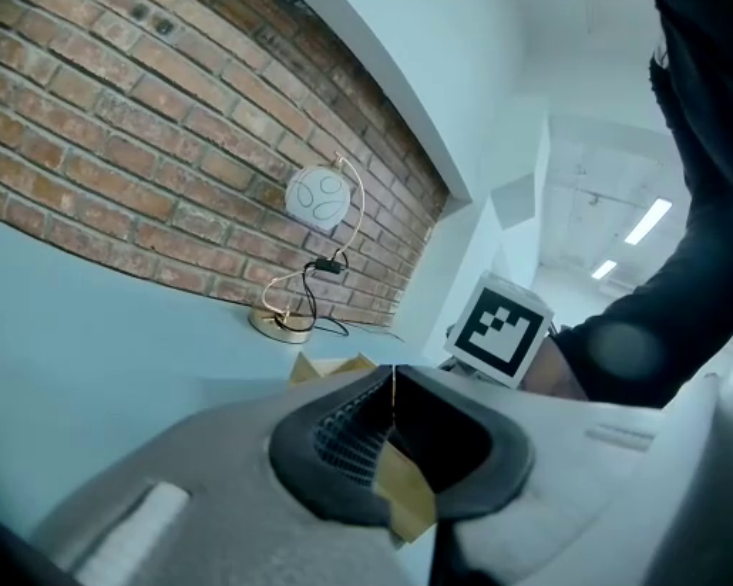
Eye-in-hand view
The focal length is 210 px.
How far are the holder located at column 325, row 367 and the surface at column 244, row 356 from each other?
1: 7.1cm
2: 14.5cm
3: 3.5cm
2: 14.5cm
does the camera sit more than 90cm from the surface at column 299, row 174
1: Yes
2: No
2: No
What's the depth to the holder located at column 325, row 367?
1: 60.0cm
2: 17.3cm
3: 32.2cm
3: 32.2cm
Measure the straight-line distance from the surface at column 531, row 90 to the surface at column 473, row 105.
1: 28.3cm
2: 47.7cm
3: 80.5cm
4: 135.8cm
3: 80.5cm
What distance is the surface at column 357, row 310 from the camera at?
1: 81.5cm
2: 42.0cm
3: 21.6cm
1: 81.5cm
